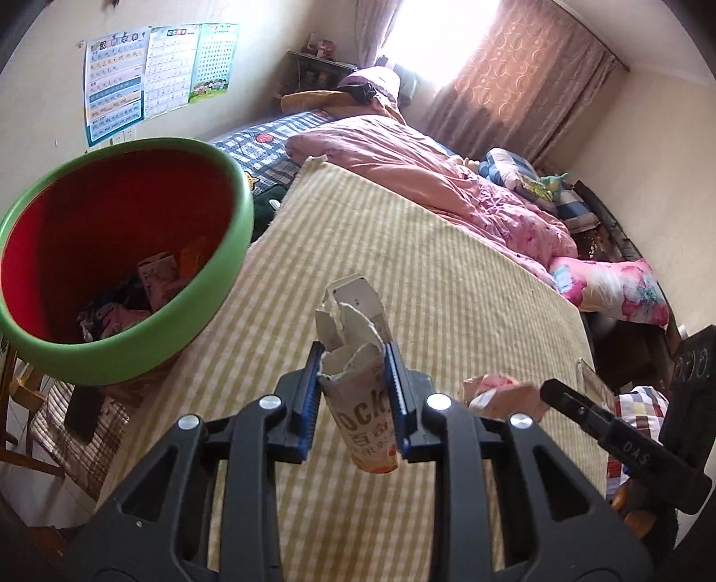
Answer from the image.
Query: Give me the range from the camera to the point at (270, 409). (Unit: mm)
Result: 74
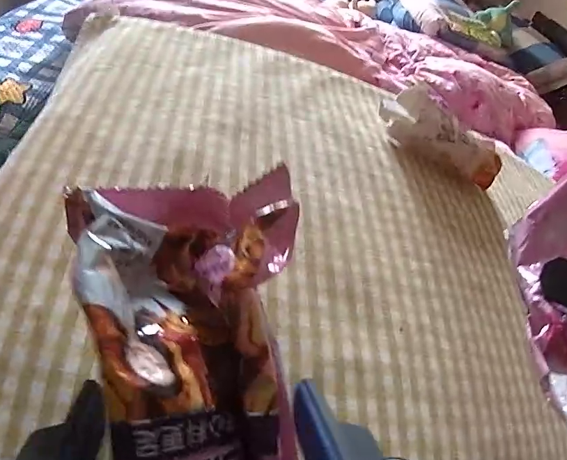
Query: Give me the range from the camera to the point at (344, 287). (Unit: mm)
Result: 206
